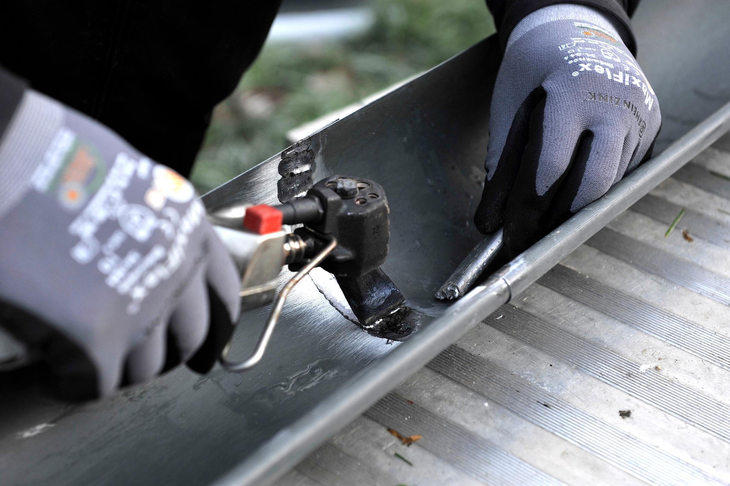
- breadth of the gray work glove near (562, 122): 96 millimetres
